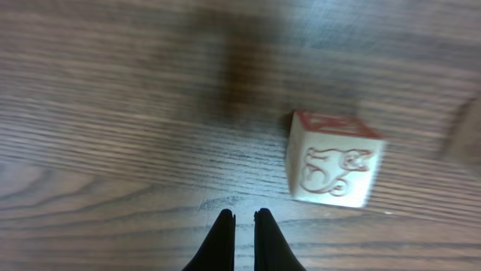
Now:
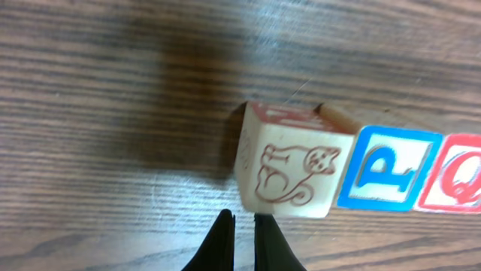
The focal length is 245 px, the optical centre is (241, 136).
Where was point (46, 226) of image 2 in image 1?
[214, 187]
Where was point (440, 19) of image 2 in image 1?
out of view
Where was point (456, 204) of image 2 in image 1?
out of view
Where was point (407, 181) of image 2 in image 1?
out of view
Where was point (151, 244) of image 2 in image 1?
[291, 211]
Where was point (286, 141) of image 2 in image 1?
moved
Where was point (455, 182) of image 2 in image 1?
out of view
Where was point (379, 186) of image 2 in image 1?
out of view
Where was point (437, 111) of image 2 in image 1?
out of view
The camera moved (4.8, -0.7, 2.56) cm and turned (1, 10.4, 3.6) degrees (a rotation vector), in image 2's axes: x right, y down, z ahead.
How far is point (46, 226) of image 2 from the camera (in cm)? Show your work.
Match in image 1: (214, 187)
Lens distortion: small
Without the rotation = (214, 187) rotated by (-1, -10.4, -3.6) degrees = (171, 197)
Parallax in x = 171 - 46 = 125 px
Pixels from centre = 171 - 241 = -70 px
Depth = (focal length * move right - pixels from centre * move ahead) / parallax = (245 * 4.8 - (-70) * 2.56) / 125 = (1176 - (-179.2)) / 125 = 1355.2 / 125 = 10.8 cm
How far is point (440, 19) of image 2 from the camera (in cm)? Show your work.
Match in image 1: out of view, so can't triangulate
Depth by eye ≈ 9.4 cm
